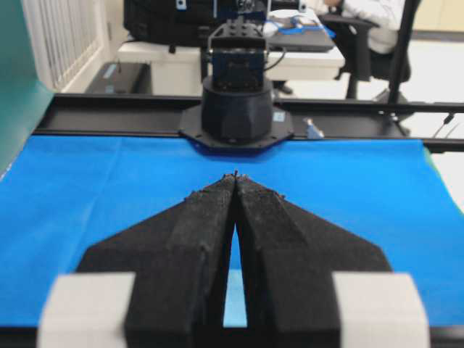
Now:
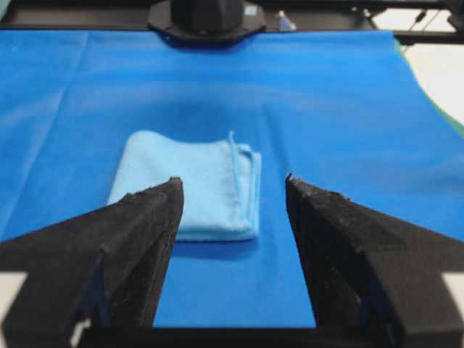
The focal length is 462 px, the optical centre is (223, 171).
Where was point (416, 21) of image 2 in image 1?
[445, 123]
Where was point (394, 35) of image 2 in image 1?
[423, 144]
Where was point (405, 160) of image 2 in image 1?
[443, 287]
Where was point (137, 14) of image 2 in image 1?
[168, 119]
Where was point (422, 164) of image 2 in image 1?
[461, 293]
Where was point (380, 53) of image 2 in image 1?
[410, 163]
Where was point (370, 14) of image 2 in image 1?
[397, 118]
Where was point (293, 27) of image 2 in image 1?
[322, 135]
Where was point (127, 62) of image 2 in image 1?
[157, 171]
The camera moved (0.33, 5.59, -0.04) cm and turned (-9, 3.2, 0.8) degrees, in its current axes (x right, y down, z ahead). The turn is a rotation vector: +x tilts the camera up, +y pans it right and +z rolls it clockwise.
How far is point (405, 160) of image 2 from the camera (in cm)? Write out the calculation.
Match in image 1: (443, 287)
Lens distortion: small
Without the rotation = (443, 287) rotated by (9, -3.2, -0.8) degrees = (408, 208)
Shift in y = 208 - 160 = 48 px
Pixels from centre = 208 - 171 = 37 px
Depth = (focal length · move down - pixels from centre · move ahead) / shift = (462 · 5.59 - 37 · (-0.04)) / 48 = (2582.58 - (-1.48)) / 48 = 2584.06 / 48 = 53.8 cm
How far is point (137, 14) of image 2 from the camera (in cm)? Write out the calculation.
Match in image 1: (168, 119)
Lens distortion: small
Without the rotation = (168, 119) rotated by (9, -3.2, -0.8) degrees = (138, 44)
Shift in y = 44 - 14 = 30 px
Pixels from centre = 44 - 171 = -127 px
Depth = (focal length · move down - pixels from centre · move ahead) / shift = (462 · 5.59 - (-127) · (-0.04)) / 30 = (2582.58 - 5.08) / 30 = 2577.5 / 30 = 85.9 cm
